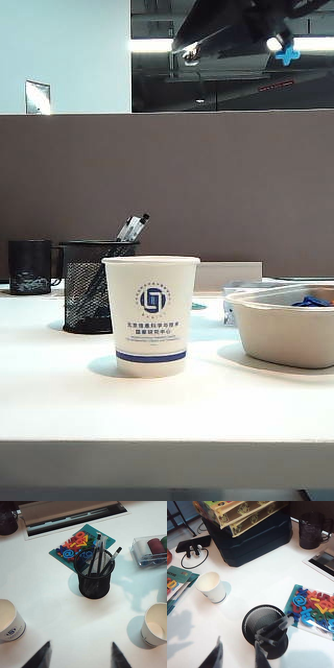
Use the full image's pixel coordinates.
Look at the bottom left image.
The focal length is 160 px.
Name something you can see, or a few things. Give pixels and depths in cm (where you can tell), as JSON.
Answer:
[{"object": "black wire-mesh pen container", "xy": [94, 575]}, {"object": "teal letter pack", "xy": [82, 543], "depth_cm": 50.1}, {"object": "pale grey-clear pen", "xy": [100, 553]}]

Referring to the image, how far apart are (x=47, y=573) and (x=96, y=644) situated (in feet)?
0.779

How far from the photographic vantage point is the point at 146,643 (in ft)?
1.093

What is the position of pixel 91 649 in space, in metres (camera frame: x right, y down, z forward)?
(0.018, 0.141, 0.339)

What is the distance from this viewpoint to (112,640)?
34.6 cm

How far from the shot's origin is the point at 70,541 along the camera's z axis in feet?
1.671

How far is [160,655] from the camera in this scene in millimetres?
321

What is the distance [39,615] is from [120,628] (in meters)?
0.195

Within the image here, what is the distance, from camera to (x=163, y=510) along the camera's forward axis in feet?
1.923

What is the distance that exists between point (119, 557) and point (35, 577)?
0.834 feet

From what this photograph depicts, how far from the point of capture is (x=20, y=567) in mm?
479

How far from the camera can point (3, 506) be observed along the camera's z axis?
1.641ft

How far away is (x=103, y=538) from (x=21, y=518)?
1.328ft

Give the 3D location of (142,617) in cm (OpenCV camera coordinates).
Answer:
(14.2, 7.8, 37.0)

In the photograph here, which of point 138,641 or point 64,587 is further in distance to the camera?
point 64,587

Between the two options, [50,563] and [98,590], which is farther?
[50,563]

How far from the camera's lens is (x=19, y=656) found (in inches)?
13.59

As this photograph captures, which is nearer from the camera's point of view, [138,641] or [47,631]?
[138,641]
